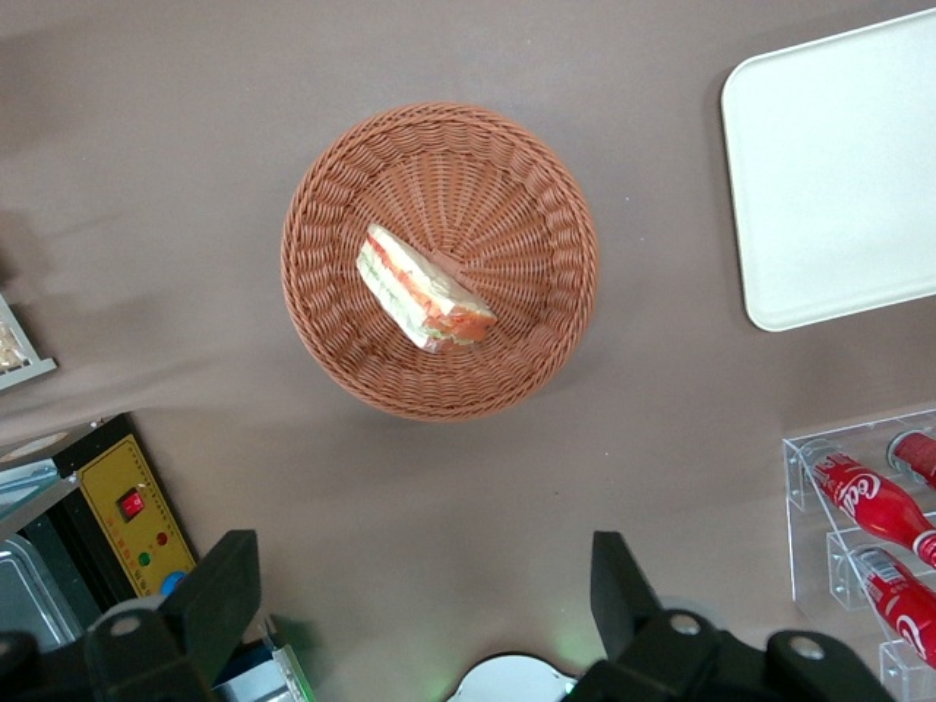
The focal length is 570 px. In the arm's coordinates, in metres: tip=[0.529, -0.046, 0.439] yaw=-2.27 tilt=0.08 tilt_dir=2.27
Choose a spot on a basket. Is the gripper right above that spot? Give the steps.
Basket: pixel (440, 259)
Going straight down, the gripper lands at: (460, 323)
Offset right in the picture ≈ -0.021 m
Offset up in the picture ≈ 0.049 m
Picture right, in the arm's axes = (cos(yaw), sin(yaw)) = (cos(-2.27), sin(-2.27)) = (-0.644, -0.765)
Picture up, in the arm's axes = (-sin(yaw), cos(yaw)) = (0.765, -0.644)
Move = offset right · picture right + offset up · picture up = -0.021 · (-0.644, -0.765) + 0.049 · (0.765, -0.644) = (0.051, -0.015) m
Goal = tip + move = (0.529, -0.046) + (0.051, -0.015) = (0.580, -0.061) m
Length of the move = √(0.051² + (-0.015)²) = 0.053 m
Lined up (within 0.02 m)? 0.053 ≥ 0.02, so no
